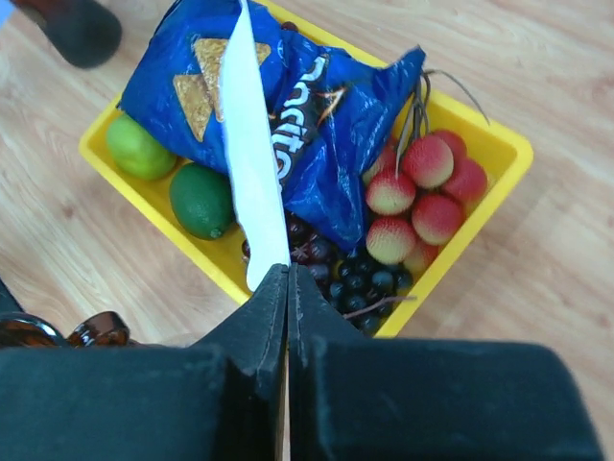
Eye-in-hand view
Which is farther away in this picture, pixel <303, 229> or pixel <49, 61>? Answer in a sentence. Depth comparison of pixel <303, 229> and pixel <49, 61>: the farther is pixel <49, 61>.
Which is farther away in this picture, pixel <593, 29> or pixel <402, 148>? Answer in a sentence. Depth comparison of pixel <593, 29> and pixel <402, 148>: the farther is pixel <593, 29>.
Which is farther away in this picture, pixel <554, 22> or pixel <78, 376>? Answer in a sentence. Depth comparison of pixel <554, 22> and pixel <78, 376>: the farther is pixel <554, 22>.
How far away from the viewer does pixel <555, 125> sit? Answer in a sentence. In this image, the depth of pixel <555, 125> is roughly 38.5 centimeters.
